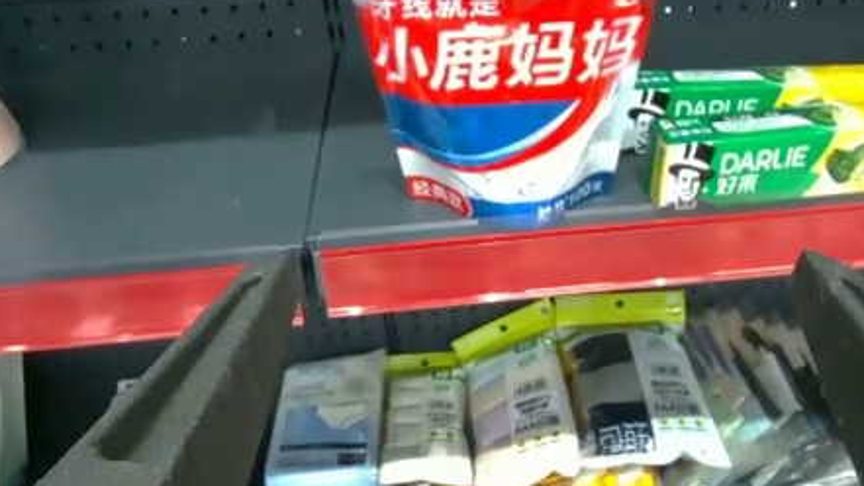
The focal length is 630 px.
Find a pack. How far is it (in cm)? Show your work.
Position in the image: (504, 24)
Edges: (377, 82), (633, 82)
Size in the image = 633 − 377 = 256 px
Actual size ≈ 13.9 cm
Depth = focal length × actual size ÷ size in the image = 630 × 13.9 ÷ 256 = 34.2 cm
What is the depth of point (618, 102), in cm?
35.0
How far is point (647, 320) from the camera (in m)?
0.853
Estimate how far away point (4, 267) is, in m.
0.377
